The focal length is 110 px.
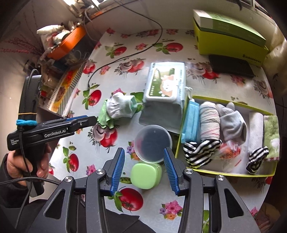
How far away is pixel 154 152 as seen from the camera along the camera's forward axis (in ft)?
0.63

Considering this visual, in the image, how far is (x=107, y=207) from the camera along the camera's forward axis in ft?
0.77

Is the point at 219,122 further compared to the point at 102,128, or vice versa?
the point at 102,128

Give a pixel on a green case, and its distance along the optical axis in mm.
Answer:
(145, 175), 179 mm

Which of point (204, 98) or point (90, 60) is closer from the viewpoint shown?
point (204, 98)

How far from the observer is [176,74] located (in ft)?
0.71

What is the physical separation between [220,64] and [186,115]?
22.9 centimetres

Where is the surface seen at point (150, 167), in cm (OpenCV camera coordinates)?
(1.3, 8.0, 18.1)

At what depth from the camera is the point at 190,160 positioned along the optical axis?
18.3cm

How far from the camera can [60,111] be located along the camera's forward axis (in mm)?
428

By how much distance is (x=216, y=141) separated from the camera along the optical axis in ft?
0.56

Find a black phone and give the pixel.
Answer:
(231, 66)

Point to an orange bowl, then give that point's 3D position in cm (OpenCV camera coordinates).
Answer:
[67,44], at (-39.1, -40.1, 35.9)

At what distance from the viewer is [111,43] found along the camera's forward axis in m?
0.44

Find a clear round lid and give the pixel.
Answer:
(152, 141)

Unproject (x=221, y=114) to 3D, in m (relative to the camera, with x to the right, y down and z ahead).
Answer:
(0.162, -0.015, 0.188)

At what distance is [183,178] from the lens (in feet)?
0.24

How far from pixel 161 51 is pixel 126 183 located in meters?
0.44

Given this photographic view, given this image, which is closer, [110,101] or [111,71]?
[110,101]

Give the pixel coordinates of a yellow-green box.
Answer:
(227, 37)

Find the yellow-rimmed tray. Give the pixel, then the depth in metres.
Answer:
(227,173), 0.163 metres

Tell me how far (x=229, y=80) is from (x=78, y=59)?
0.74m

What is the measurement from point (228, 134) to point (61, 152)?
0.55 metres
